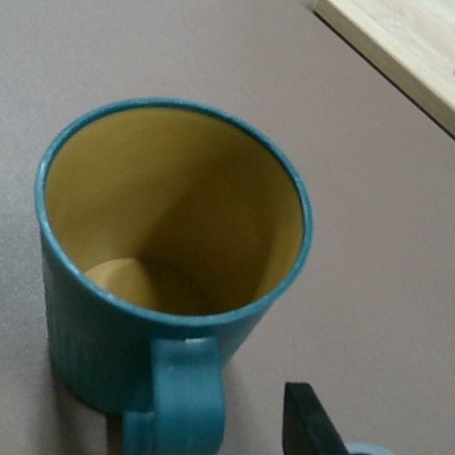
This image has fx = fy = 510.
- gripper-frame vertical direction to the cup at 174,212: up
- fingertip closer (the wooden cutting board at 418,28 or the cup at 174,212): cup
